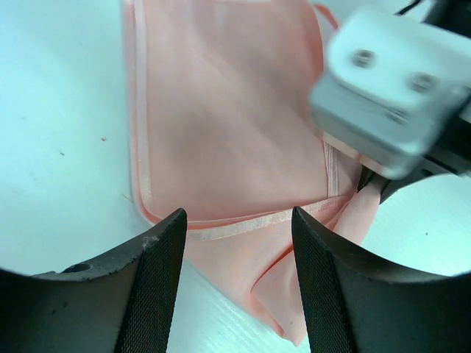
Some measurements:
the cloth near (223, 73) forward offset from the gripper tips along the gripper's pointing direction - 0.142 m
the cloth left or right of hand - Left
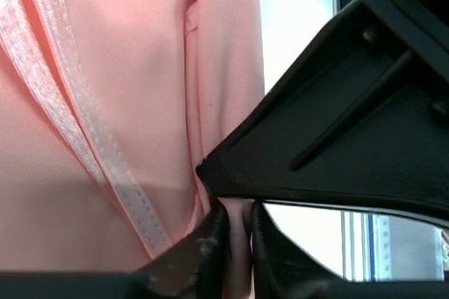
the cloth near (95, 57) forward offset from the gripper tips along the gripper's pointing direction - 0.014 m
the cloth left or right of hand - Left
